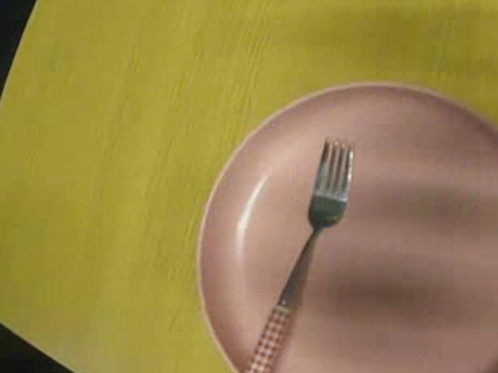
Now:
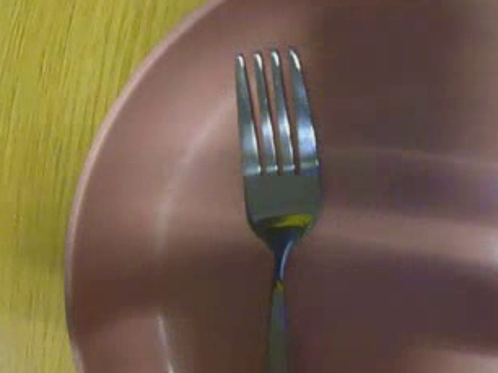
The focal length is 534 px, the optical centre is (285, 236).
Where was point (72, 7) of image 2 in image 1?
[205, 107]
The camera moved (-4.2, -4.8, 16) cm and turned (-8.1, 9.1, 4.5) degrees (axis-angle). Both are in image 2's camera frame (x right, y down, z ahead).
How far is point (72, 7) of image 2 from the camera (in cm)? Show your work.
In image 1: (205, 107)
Lens distortion: too large to triangulate
Depth by eye ≈ 17.4 cm
